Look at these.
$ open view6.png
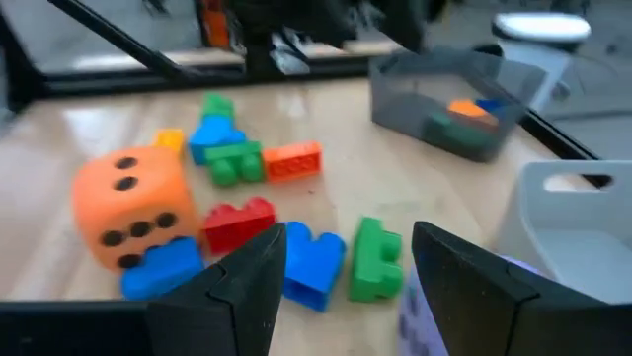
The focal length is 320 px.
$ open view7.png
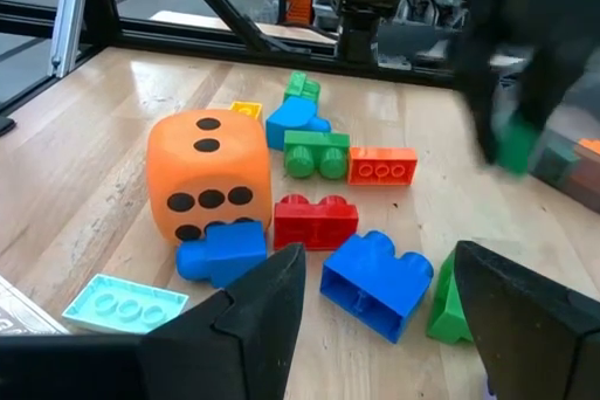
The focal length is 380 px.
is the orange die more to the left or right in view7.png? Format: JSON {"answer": "left"}
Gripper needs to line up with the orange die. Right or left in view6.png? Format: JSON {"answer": "left"}
